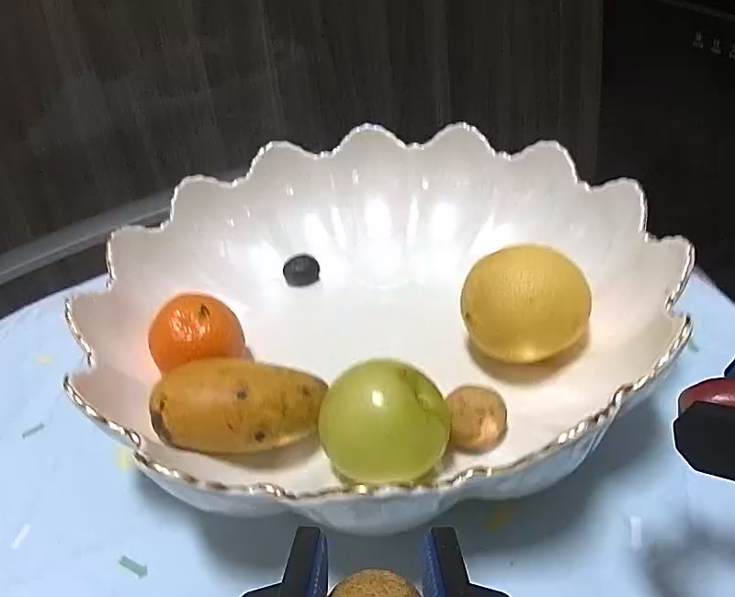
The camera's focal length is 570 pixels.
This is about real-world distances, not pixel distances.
**Now find how far the spot at [544, 91] is from the spot at [177, 512]. No need to be exact.**
Taking depth into account, the spot at [177, 512] and the spot at [544, 91] are 74 centimeters apart.

**Estimate the distance that separates the spot at [418, 454] and the spot at [443, 117]. No need to be exact.**
The spot at [443, 117] lies at a distance from the spot at [418, 454] of about 62 centimeters.

**distance camera the spot at [418, 454]
No need to be exact.**
The z-distance from the camera to the spot at [418, 454] is 19 centimeters.

